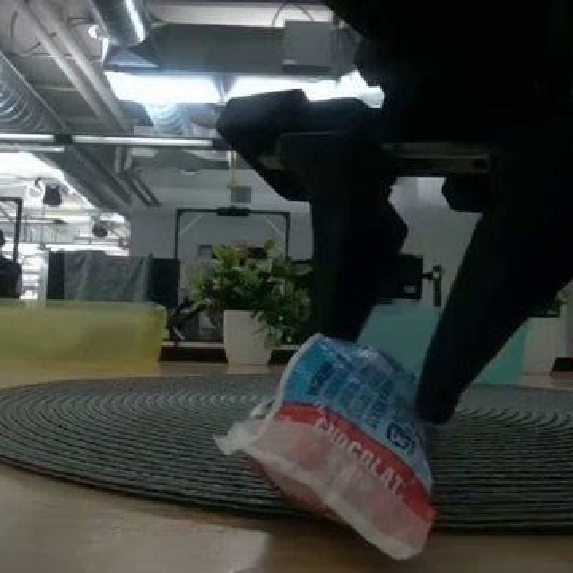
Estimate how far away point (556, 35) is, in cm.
13.7
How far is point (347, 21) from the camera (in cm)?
15.3
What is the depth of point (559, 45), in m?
0.141
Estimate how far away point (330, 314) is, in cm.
16.3
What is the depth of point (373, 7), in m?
0.145
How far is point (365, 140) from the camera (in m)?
0.182
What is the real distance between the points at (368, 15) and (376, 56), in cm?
1.7
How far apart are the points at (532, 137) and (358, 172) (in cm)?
6.0
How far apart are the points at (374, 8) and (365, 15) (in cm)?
0.5
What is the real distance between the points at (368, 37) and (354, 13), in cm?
1.3
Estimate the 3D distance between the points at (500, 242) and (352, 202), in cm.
5.2
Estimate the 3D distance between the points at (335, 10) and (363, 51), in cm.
2.4
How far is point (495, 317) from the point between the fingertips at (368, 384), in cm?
4.0
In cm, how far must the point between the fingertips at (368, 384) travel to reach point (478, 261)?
4.7
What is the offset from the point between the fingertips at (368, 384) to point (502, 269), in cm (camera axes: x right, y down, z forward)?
3.1, -3.3, -2.0
